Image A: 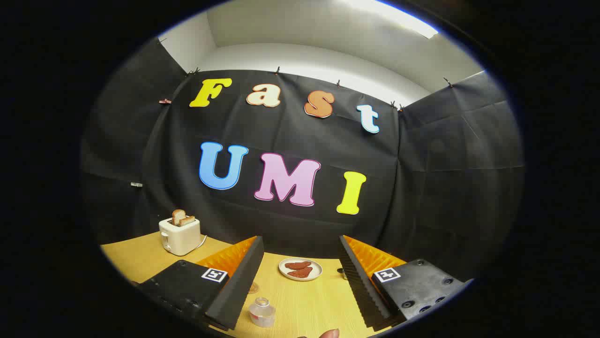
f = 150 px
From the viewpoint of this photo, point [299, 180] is 86 centimeters away.
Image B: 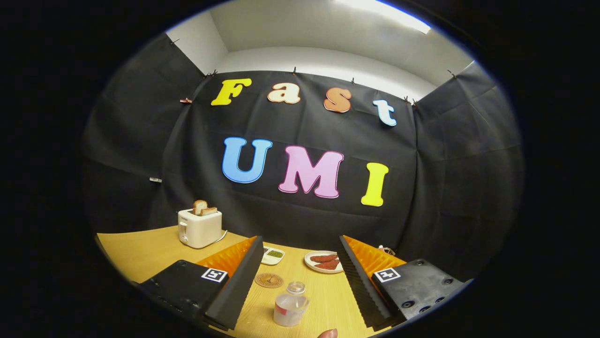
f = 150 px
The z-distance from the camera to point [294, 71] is 102 centimeters.
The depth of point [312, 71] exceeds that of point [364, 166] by 18 centimeters.
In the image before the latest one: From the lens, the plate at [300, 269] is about 57 centimeters away.
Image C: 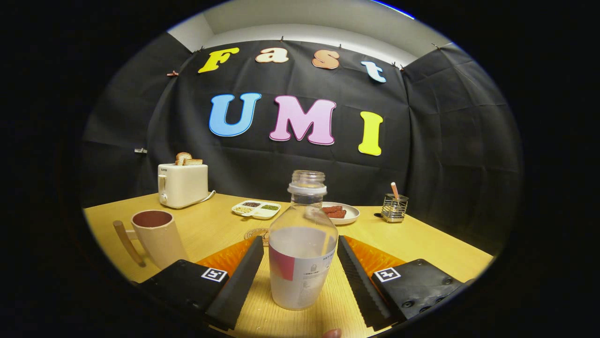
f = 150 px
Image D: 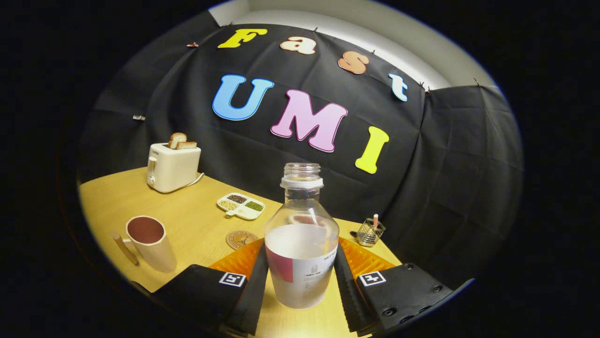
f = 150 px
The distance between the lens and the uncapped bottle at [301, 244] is 9 centimeters.
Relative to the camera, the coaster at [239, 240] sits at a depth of 31 centimeters.
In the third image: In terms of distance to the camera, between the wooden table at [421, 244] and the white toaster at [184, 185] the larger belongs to the white toaster.
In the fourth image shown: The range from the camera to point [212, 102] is 65 centimeters.
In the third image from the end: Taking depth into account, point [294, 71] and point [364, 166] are 106 centimeters apart.
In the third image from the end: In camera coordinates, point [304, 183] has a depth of 85 centimeters.
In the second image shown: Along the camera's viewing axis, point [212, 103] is 93 centimeters out.
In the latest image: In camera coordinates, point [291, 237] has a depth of 10 centimeters.
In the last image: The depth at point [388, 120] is 78 centimeters.
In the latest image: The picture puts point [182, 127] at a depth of 65 centimeters.
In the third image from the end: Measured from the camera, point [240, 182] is 86 centimeters away.
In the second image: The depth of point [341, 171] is 87 centimeters.
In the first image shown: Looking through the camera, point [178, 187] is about 76 centimeters away.
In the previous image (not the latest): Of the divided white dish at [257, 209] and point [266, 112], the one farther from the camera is point [266, 112].
